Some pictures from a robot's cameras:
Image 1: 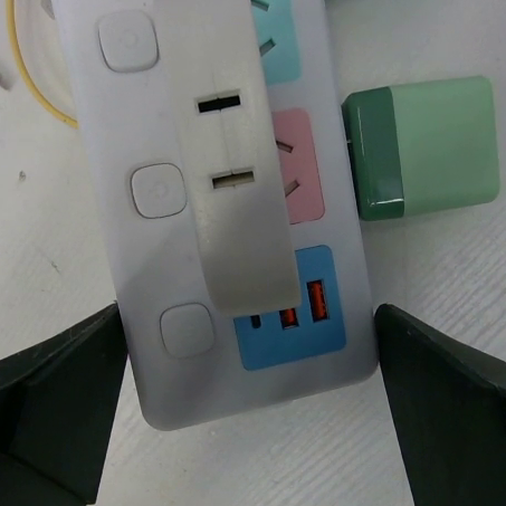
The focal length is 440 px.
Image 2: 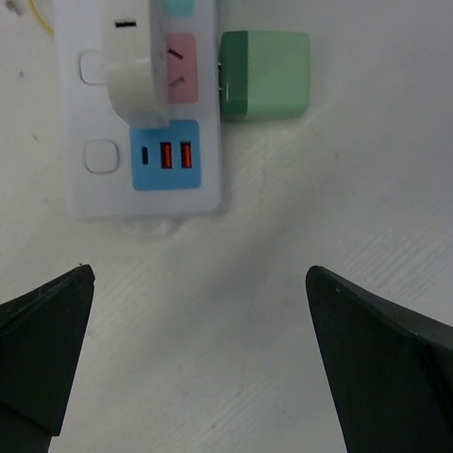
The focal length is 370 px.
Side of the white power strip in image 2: left.
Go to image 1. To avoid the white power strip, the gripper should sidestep right.
